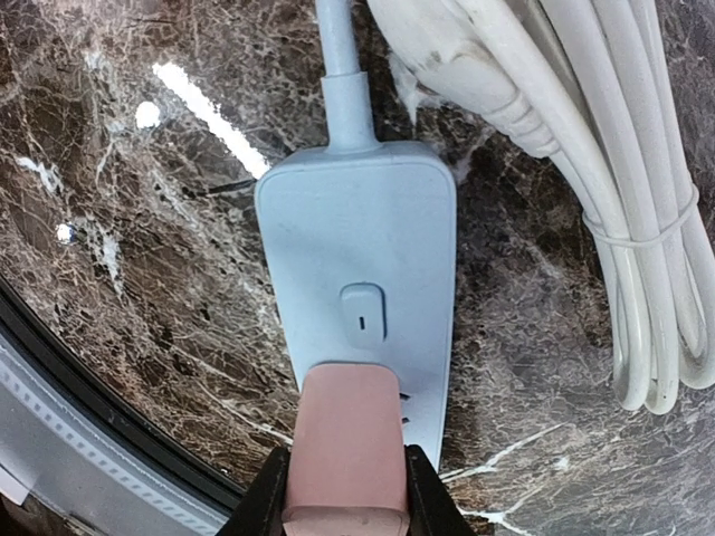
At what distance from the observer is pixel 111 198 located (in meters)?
0.117

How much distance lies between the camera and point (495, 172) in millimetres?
98

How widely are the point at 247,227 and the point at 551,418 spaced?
14.6cm

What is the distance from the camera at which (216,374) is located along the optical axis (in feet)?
0.503

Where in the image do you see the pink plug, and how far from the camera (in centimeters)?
(345, 436), 8.2 centimeters

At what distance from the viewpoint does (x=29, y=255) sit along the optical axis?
5.41 inches

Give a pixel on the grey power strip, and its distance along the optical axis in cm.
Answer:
(363, 246), 8.3 cm

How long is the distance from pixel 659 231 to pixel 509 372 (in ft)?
0.270

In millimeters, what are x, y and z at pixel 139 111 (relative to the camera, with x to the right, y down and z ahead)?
(-65, -49, 101)

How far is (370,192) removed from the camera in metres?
0.078

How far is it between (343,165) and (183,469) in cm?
22.2

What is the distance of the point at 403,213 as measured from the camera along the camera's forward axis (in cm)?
7.9

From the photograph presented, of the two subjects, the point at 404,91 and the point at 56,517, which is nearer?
the point at 404,91

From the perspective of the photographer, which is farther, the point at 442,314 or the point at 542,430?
the point at 542,430

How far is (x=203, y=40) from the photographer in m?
0.089

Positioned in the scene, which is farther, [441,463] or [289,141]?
[441,463]

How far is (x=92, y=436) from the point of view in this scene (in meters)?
0.206

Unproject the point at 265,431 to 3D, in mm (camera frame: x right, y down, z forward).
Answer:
(-39, 78, 169)
